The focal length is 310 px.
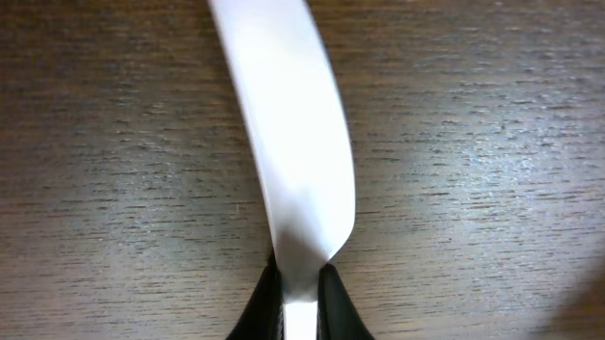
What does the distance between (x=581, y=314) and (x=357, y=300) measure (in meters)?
0.093

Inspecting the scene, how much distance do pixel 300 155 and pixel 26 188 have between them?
6.6 centimetres

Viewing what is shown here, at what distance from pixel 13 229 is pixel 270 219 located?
2.65 inches

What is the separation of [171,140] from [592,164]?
4.03 inches

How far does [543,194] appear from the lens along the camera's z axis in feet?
0.273

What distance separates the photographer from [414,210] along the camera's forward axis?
8.4 centimetres

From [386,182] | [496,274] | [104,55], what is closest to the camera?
[104,55]

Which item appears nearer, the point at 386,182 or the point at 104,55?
the point at 104,55

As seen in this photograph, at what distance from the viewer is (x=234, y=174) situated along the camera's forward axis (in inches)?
2.92

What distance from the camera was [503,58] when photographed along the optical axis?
6.1cm

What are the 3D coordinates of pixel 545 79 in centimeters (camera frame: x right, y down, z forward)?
(5.0, -1.9, 6.4)

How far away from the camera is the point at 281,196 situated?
0.252ft

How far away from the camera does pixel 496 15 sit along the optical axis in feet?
0.185

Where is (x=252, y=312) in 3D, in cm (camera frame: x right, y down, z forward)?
(-1.0, 3.0, 6.5)

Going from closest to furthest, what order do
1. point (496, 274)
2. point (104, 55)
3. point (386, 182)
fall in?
point (104, 55)
point (386, 182)
point (496, 274)

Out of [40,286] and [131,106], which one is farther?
[40,286]

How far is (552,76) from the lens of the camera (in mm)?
64

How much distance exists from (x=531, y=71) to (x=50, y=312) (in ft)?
0.502

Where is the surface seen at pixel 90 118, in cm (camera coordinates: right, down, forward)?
(-4.4, -1.1, 6.4)

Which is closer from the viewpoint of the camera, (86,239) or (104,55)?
(104,55)

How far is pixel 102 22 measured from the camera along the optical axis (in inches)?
2.13

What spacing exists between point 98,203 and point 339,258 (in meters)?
0.067

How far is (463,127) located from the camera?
7.0cm
